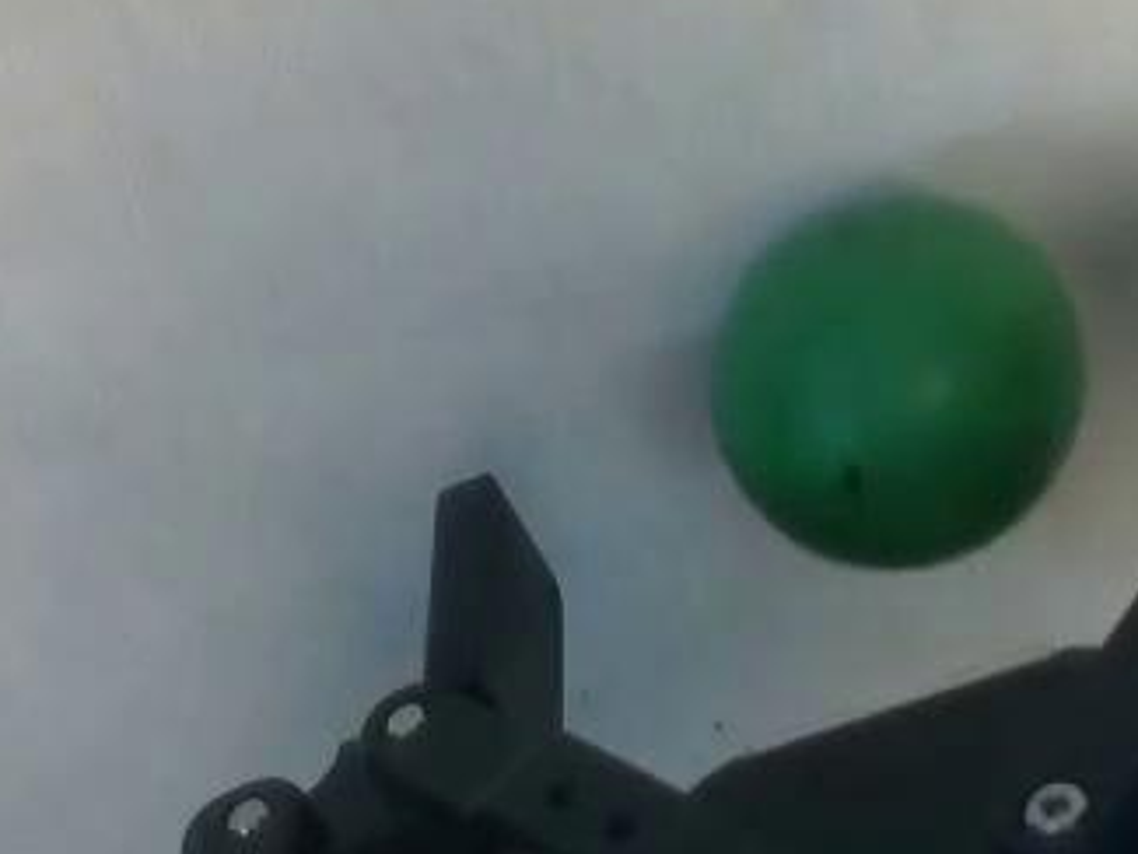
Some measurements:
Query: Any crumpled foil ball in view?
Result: no
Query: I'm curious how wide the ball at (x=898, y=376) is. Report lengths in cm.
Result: 4.3 cm
